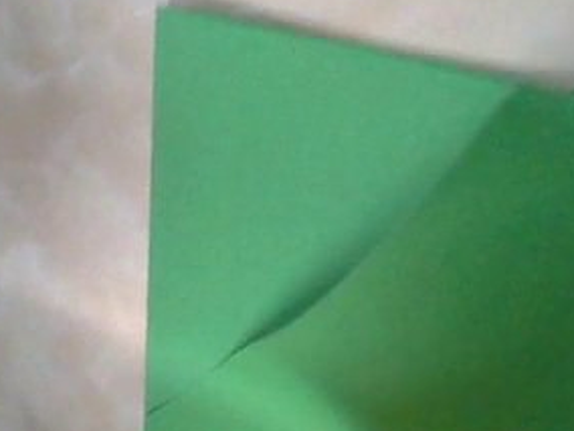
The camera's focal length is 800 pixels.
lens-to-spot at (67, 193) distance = 13.2 centimetres
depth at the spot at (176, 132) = 10.7 centimetres
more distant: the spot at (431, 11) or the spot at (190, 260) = The spot at (190, 260)
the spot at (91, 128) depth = 12.3 centimetres
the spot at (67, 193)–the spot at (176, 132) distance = 3.3 centimetres
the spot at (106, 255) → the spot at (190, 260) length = 2.3 centimetres
